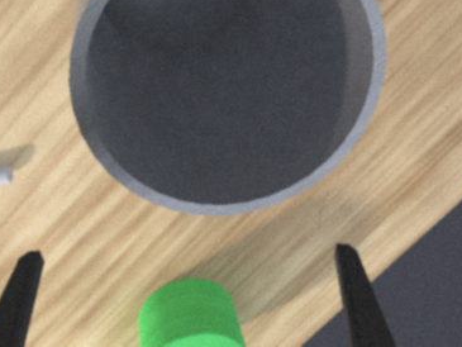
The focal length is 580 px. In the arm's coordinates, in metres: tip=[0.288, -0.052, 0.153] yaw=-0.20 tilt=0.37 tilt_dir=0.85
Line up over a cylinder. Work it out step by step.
Cylinder: pixel (190, 317)
Where the gripper would land: (146, 57)
Offset right in the image ≈ 0.008 m
Offset up in the image ≈ -0.118 m
Image right, in the arm's axes = (cos(yaw), sin(yaw)) = (cos(-0.20), sin(-0.20)) = (0.980, -0.199)
Image up, in the arm's axes = (-sin(yaw), cos(yaw)) = (0.199, 0.980)
Move = offset right × image right + offset up × image up = 0.008 × (0.980, -0.199) + (-0.118) × (0.199, 0.980) = (-0.016, -0.117) m
New position = tip + move = (0.288, -0.052) + (-0.016, -0.117) = (0.272, -0.169) m
Distance to move = √((-0.016)² + (-0.117)²) = 0.118 m
Lined up before the move (within 0.02 m)? 0.118 ≥ 0.02, so no
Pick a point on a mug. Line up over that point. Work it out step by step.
Mug: pixel (227, 43)
Where the gripper would land: (146, 57)
Offset right in the image ≈ 0.031 m
Offset up in the image ≈ 0.009 m
Image right, in the arm's axes = (cos(yaw), sin(yaw)) = (cos(-0.20), sin(-0.20)) = (0.980, -0.199)
Image up, in the arm's axes = (-sin(yaw), cos(yaw)) = (0.199, 0.980)
Move = offset right × image right + offset up × image up = 0.031 × (0.980, -0.199) + 0.009 × (0.199, 0.980) = (0.032, 0.003) m
New position = tip + move = (0.288, -0.052) + (0.032, 0.003) = (0.320, -0.049) m
Distance to move = √(0.032² + 0.003²) = 0.032 m
Lined up before the move (within 0.02 m)? 0.032 ≥ 0.02, so no
